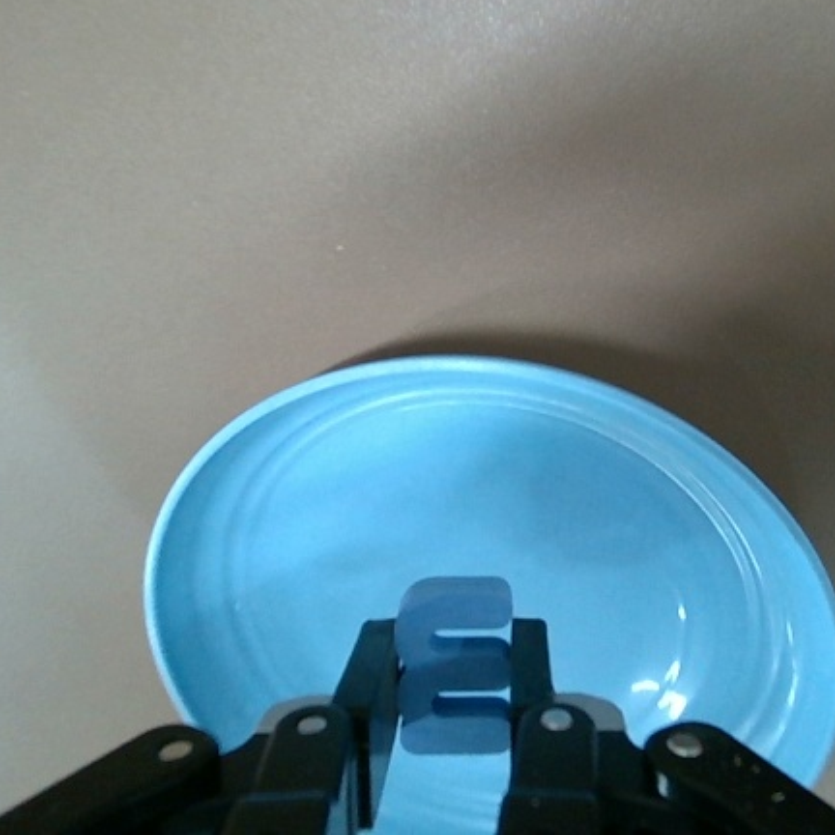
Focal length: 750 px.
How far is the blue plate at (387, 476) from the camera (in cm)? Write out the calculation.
True span: about 17.5 cm
Edge pixels: (151, 541), (829, 582)
Span in pixels = sqrt((829 - 151)^2 + (582 - 541)^2) = 679 px
Depth = focal length * true span / span in pixels = 750 * 17.5 / 679 = 19.3 cm
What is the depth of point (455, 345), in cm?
19.6
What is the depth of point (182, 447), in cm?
22.2
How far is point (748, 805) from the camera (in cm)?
9.6
